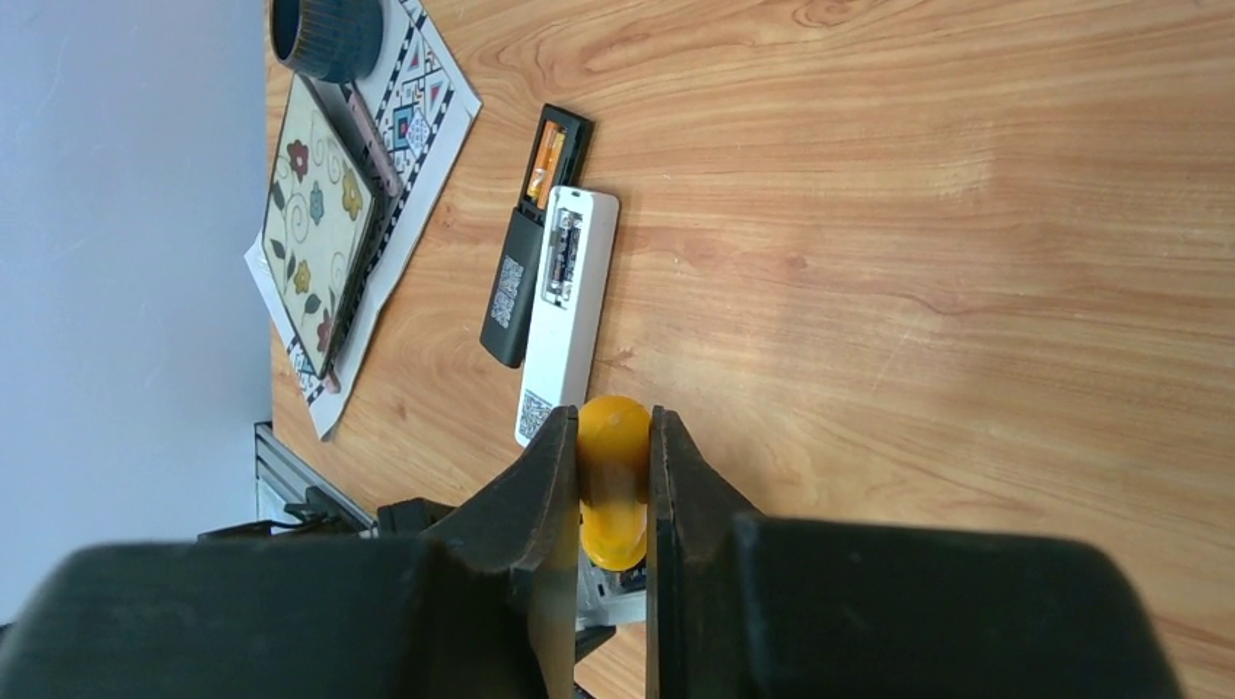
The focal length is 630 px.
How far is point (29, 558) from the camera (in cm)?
67.6
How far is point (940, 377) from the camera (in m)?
0.218
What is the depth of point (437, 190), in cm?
44.9
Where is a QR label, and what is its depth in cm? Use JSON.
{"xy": [511, 270], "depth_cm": 36.9}
